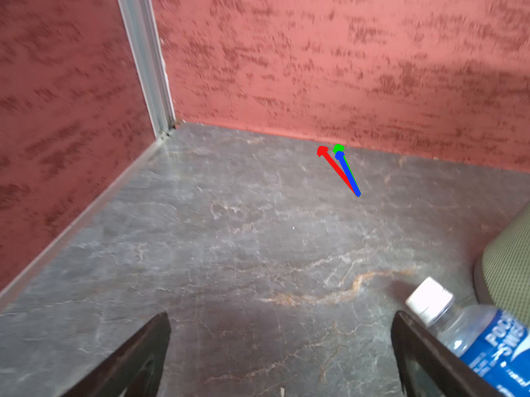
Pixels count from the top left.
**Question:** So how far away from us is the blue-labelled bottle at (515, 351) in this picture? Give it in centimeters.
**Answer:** Looks like 13 cm.

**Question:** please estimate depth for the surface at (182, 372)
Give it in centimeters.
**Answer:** Roughly 17 cm from the viewpoint.

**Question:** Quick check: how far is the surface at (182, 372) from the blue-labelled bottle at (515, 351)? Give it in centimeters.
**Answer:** They're about 22 cm apart.

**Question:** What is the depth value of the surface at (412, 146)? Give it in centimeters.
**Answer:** 43 cm from the camera.

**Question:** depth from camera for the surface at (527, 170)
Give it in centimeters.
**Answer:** Approximately 42 cm.

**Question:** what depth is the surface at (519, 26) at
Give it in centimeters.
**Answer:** Approximately 29 cm.

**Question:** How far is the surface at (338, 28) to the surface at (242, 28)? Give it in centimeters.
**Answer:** My estimate is 15 cm.

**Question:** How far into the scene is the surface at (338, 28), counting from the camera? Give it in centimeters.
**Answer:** Approximately 34 cm.

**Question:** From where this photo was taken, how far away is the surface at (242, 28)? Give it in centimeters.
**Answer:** Somewhere near 36 cm.

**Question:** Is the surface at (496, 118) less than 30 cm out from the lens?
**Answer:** no

